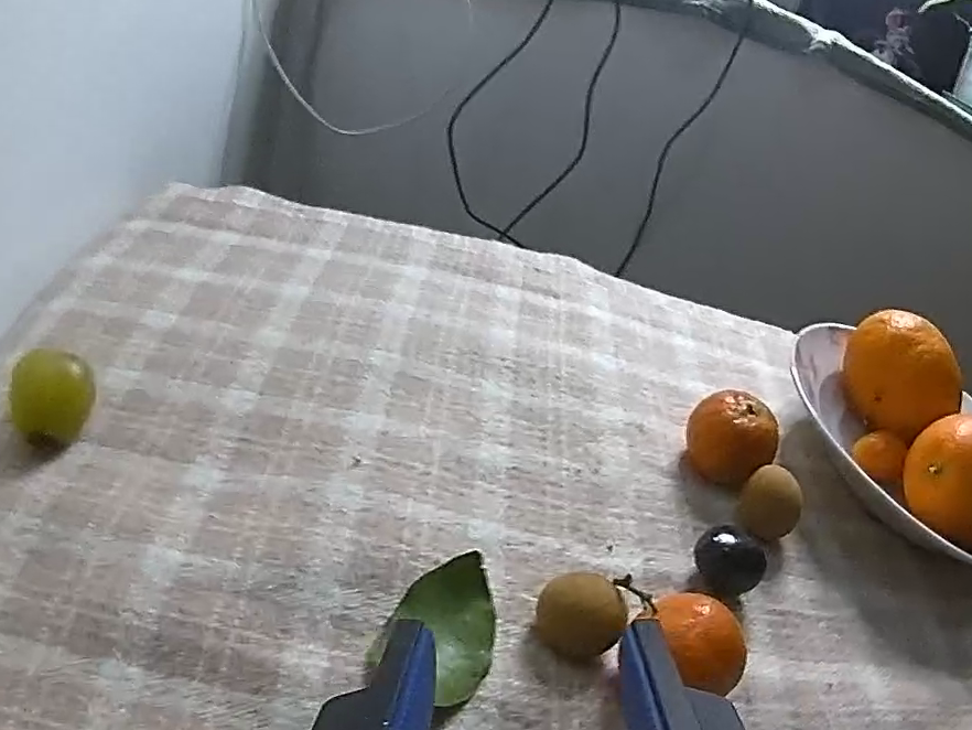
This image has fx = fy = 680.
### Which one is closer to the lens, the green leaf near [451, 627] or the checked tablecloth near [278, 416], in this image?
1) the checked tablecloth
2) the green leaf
2

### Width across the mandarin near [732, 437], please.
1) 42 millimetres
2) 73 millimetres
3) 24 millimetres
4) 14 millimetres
1

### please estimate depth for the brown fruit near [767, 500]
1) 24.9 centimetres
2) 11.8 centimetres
1

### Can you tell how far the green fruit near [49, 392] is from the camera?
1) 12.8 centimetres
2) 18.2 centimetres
2

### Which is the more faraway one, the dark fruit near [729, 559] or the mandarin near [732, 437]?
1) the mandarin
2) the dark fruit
1

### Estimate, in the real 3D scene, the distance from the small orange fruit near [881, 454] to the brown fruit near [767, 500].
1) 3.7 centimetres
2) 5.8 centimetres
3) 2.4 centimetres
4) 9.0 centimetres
4

